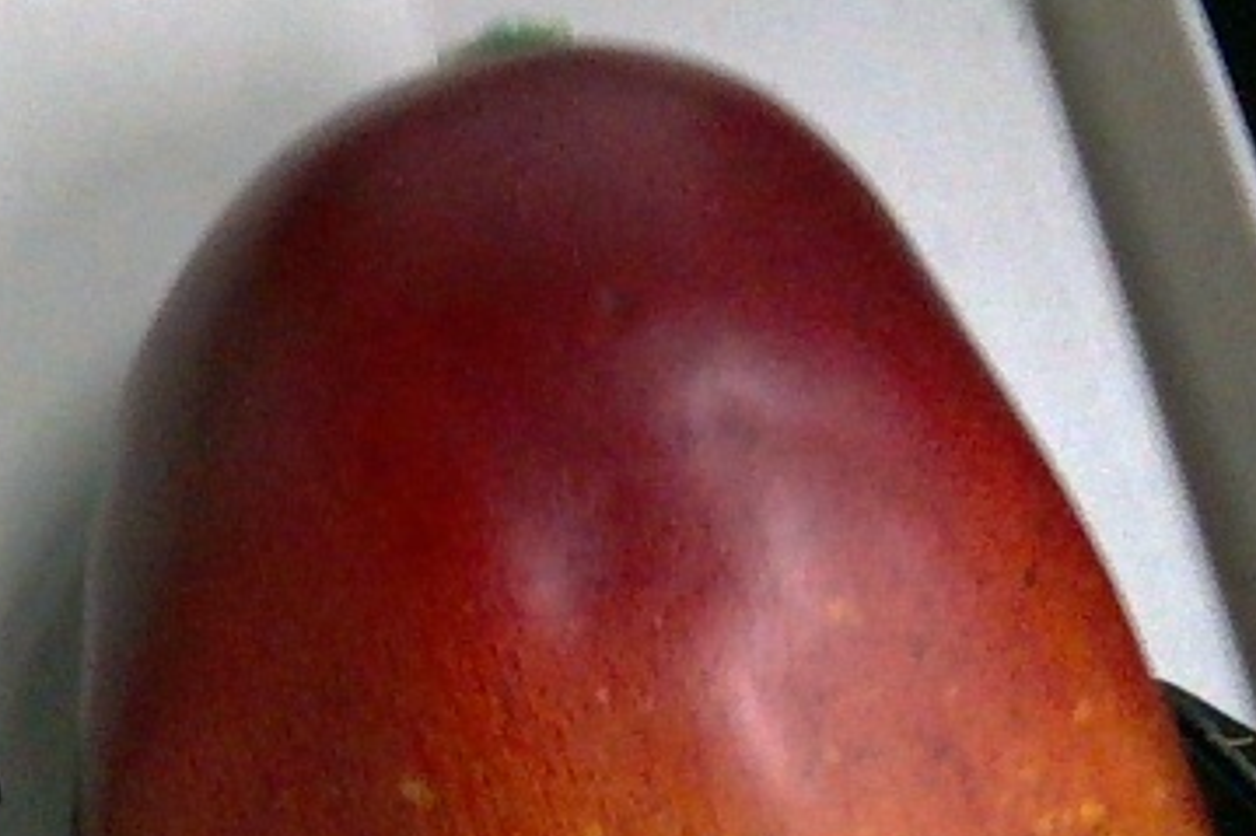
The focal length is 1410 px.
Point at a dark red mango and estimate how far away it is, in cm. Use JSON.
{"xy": [673, 704], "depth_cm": 6.5}
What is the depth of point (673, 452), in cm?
7.0
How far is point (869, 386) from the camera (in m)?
0.07
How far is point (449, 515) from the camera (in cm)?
6.9
